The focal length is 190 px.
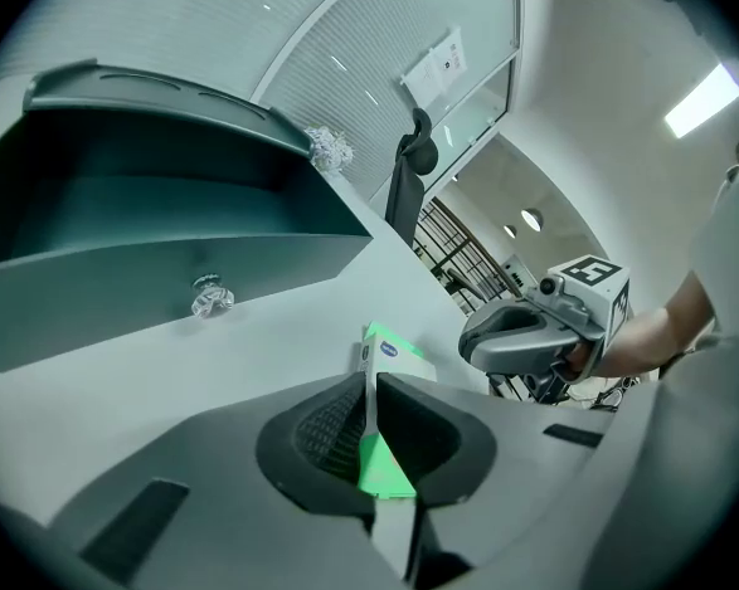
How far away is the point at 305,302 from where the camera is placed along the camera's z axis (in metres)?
0.14

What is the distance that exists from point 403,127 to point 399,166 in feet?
3.08

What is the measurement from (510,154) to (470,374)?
9.695ft

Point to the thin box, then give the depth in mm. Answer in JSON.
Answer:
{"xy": [388, 351], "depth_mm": 139}

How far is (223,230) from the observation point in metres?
0.12

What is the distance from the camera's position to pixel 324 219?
172 millimetres

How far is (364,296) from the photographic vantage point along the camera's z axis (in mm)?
200

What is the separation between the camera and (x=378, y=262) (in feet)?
0.92

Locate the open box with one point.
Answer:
(155, 214)

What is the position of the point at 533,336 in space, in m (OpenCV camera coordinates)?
(0.126, 0.034, 0.119)

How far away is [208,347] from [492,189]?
338.0cm

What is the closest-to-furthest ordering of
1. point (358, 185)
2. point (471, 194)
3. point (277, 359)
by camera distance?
point (277, 359) → point (358, 185) → point (471, 194)

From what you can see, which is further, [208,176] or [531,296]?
[531,296]

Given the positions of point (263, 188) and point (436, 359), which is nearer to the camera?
point (263, 188)

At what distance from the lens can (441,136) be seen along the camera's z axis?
1261 millimetres

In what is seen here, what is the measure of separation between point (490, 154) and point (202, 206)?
332.1 centimetres

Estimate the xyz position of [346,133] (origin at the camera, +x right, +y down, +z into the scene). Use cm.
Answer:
(-11.7, -83.4, 78.6)

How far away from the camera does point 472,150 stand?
1712 mm

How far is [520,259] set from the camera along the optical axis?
2463 mm
